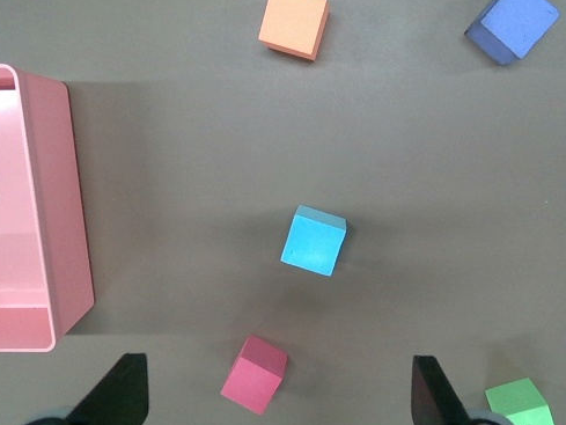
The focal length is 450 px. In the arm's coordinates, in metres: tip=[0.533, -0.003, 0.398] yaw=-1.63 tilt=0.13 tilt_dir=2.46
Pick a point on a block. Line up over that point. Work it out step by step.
Block: pixel (519, 16)
Going straight down, the gripper lands at: (327, 182)
Gap right in the picture ≈ 0.204 m
Gap up in the picture ≈ 0.180 m
Picture right, in the arm's axes = (cos(yaw), sin(yaw)) = (cos(-1.63), sin(-1.63)) = (-0.059, -0.998)
Picture up, in the arm's axes = (-sin(yaw), cos(yaw)) = (0.998, -0.059)
Move = gap right × picture right + gap up × picture up = 0.204 × (-0.059, -0.998) + 0.180 × (0.998, -0.059) = (0.168, -0.214) m
Target = tip + move = (0.533, -0.003) + (0.168, -0.214) = (0.701, -0.217) m
Distance to move = √(0.168² + (-0.214)²) = 0.272 m
Lined up before moving (within 0.02 m)? 0.272 ≥ 0.02, so no
